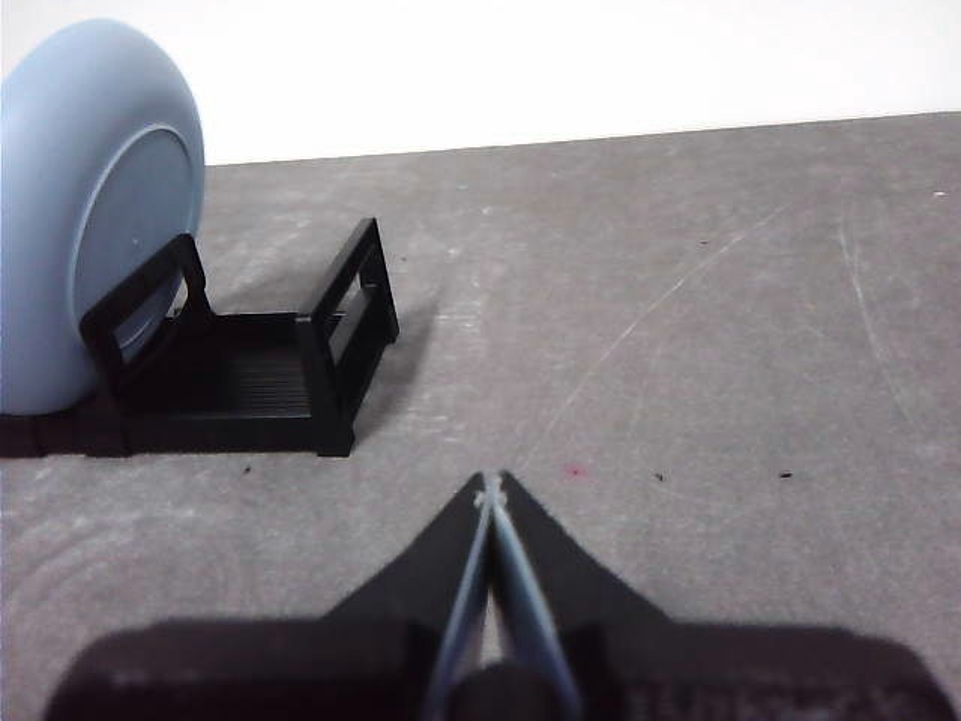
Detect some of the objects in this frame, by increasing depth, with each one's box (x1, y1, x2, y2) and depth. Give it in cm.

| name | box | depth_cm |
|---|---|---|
| light blue plate | [0, 20, 204, 415] | 28.9 |
| black dish rack | [0, 218, 398, 458] | 39.3 |

